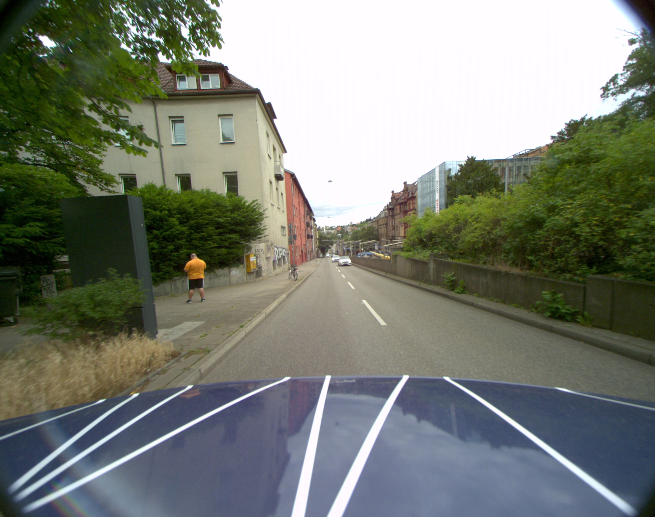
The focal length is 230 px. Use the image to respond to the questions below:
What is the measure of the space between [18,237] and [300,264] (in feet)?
97.9

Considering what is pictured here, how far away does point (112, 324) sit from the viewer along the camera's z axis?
263 cm

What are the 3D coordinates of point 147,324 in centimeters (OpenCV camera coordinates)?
(-323, 113, 411)

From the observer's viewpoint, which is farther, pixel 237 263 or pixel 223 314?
pixel 237 263

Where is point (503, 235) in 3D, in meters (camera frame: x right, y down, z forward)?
(5.35, -0.77, 7.07)

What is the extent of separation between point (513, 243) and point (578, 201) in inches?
62.0

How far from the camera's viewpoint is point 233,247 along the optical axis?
11897 mm

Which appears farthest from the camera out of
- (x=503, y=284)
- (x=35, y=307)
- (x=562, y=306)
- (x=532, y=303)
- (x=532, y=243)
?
(x=35, y=307)

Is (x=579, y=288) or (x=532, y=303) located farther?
(x=532, y=303)

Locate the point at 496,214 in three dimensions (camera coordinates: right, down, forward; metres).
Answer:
(5.40, -1.51, 7.43)

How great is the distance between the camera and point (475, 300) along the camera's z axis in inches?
283

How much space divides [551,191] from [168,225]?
12064 mm

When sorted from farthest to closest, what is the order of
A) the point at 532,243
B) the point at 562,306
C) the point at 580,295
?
the point at 532,243 > the point at 562,306 > the point at 580,295

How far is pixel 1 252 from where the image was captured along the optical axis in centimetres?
572

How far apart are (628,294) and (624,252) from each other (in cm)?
114

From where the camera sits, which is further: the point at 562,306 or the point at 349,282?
the point at 349,282

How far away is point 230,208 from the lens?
1114 cm

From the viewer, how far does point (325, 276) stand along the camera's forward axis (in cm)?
1944

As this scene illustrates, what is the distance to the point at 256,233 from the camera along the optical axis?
41.1 ft

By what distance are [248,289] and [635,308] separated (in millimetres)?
11536

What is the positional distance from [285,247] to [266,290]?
12765mm

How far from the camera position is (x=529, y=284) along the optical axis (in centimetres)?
524

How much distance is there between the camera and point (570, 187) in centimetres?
590
